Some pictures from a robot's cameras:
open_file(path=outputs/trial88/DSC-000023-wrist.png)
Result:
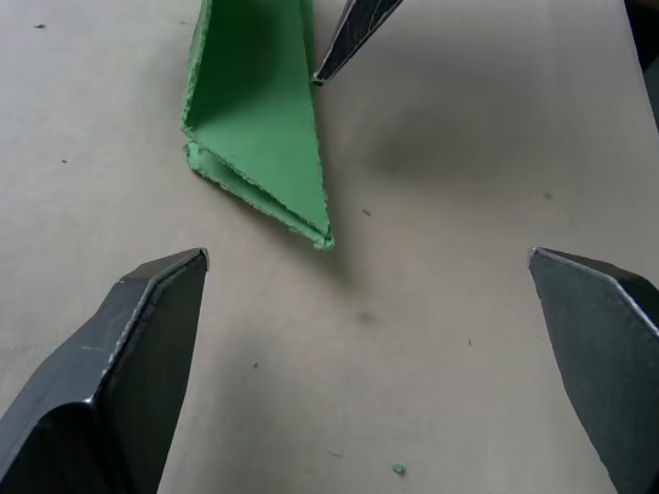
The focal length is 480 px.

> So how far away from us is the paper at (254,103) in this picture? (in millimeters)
133
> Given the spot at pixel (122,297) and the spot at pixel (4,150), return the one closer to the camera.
spot at pixel (122,297)
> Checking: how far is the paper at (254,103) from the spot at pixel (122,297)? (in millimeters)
78
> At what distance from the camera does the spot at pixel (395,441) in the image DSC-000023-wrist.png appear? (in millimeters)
114
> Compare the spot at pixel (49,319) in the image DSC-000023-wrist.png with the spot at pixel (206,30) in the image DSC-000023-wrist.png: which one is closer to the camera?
spot at pixel (49,319) in the image DSC-000023-wrist.png
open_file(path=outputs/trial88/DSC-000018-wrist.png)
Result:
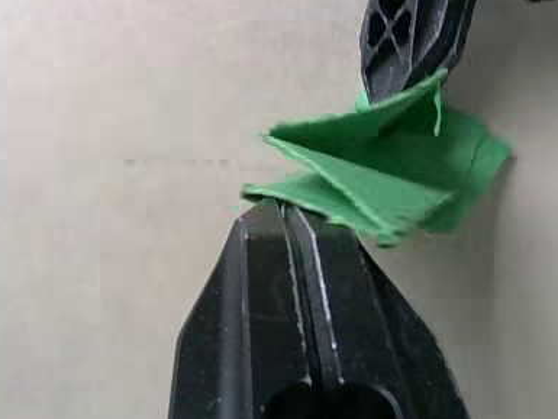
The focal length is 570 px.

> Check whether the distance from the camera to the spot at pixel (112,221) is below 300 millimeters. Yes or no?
Yes.
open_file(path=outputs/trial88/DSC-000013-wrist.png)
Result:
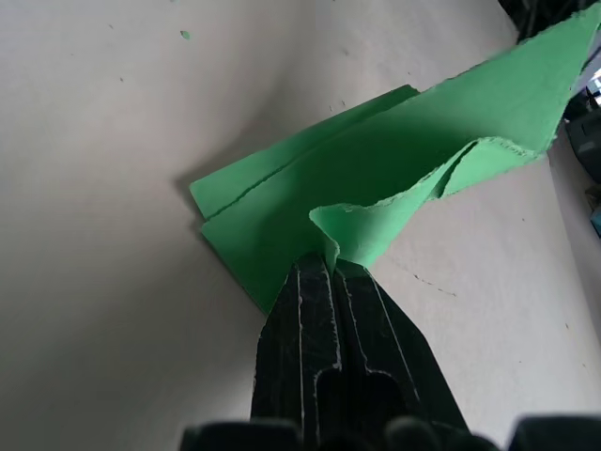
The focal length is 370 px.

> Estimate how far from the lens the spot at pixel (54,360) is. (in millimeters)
61
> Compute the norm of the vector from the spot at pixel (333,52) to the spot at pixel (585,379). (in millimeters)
248
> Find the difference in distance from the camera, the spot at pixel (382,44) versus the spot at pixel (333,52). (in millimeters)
39
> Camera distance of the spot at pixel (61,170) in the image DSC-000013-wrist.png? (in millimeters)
74
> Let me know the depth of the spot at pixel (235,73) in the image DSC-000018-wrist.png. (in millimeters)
185
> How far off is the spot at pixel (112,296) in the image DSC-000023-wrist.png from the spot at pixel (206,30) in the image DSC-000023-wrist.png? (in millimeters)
94
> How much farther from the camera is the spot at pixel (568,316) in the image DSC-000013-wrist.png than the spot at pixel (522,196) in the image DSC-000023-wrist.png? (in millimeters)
84
